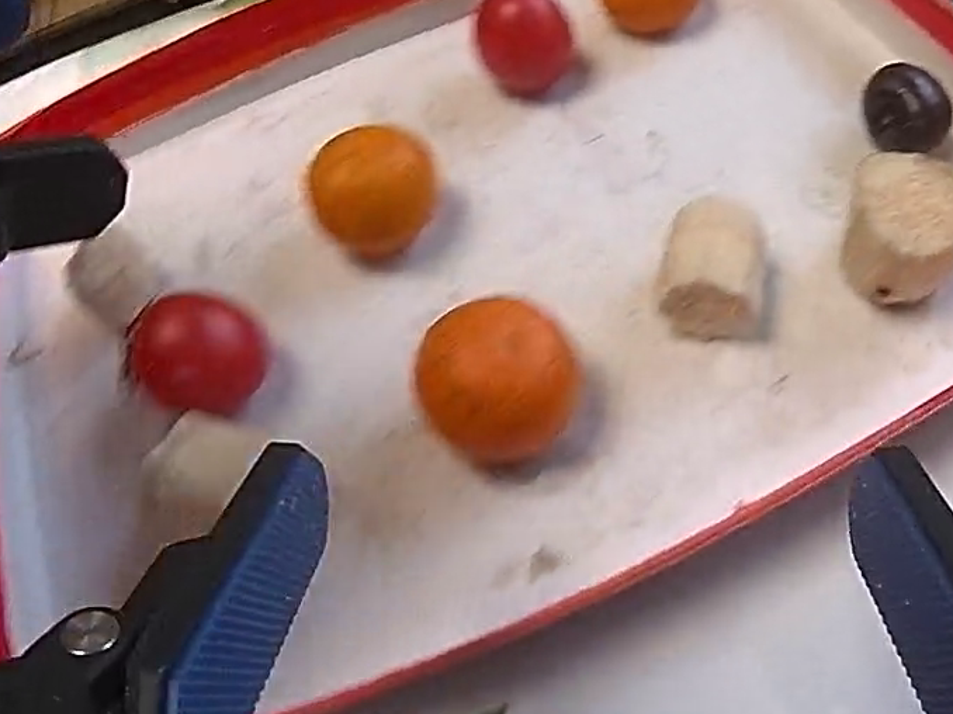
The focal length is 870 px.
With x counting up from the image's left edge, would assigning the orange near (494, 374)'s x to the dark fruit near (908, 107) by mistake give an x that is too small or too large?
Too small.

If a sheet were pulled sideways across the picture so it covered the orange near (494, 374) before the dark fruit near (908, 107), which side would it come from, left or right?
Left.

